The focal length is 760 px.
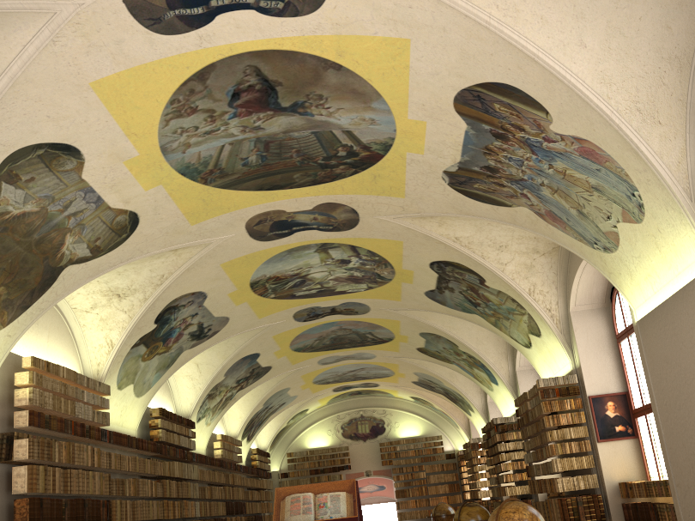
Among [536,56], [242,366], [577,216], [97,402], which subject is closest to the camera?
[536,56]

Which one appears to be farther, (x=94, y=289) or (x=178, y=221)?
(x=94, y=289)

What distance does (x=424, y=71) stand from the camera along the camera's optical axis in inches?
414

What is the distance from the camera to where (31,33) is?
346 inches

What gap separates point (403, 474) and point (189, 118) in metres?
33.0

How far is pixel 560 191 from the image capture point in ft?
39.8

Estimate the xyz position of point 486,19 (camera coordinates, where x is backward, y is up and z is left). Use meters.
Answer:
(-9.12, 2.85, -1.64)

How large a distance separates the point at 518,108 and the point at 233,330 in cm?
1358

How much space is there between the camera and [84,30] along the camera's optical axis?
906 centimetres

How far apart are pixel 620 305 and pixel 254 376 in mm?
15594

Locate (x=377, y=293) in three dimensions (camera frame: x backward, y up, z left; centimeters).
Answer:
(-2190, -97, -87)

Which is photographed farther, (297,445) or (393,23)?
(297,445)

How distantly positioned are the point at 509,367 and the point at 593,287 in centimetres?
851

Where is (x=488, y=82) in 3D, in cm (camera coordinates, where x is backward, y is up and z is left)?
(-1035, 239, -190)

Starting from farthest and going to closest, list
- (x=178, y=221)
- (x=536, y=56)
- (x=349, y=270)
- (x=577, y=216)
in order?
(x=349, y=270), (x=178, y=221), (x=577, y=216), (x=536, y=56)

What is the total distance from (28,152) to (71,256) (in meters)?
3.20

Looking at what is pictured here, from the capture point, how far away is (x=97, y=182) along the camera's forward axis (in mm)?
12067

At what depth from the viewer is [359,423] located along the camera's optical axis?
138 feet

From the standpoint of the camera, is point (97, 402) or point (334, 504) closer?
point (334, 504)

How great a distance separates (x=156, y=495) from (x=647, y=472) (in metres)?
12.0

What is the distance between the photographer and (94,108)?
10.5 meters

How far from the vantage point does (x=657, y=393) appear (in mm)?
12103

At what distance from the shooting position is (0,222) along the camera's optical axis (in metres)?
11.3
